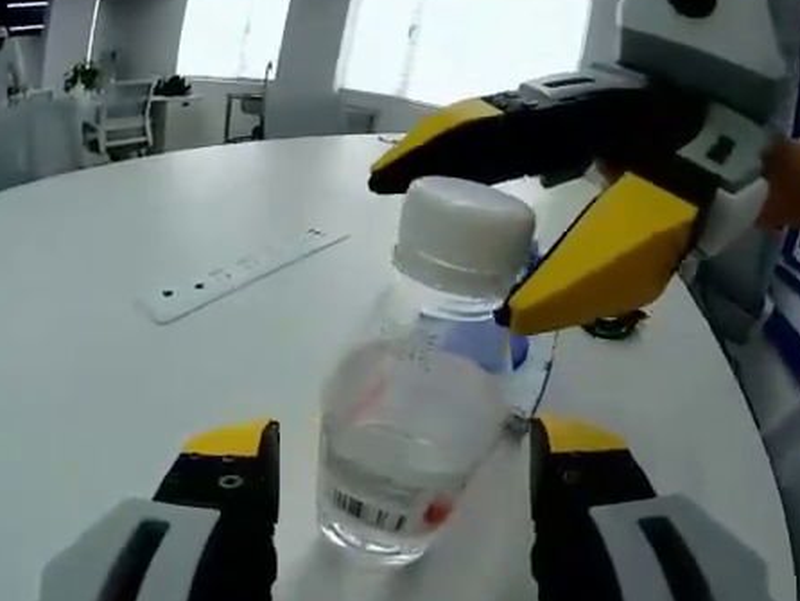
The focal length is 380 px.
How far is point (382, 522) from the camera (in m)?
0.10
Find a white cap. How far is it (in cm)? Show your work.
Position in the image: (463, 232)
Edge pixels: (400, 222), (526, 253)
Apparent size = sqrt((526 - 400)**2 + (253 - 222)**2) = 130 px
Physical size ~ 2.9 cm
Distance = focal length * physical size / apparent size = 380 * 2.9 / 130 = 8.5 cm
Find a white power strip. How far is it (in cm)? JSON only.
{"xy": [169, 304], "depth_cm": 28.7}
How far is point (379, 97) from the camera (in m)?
2.61
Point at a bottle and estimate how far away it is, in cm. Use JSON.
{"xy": [417, 408], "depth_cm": 8.7}
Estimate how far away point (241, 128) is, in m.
2.86
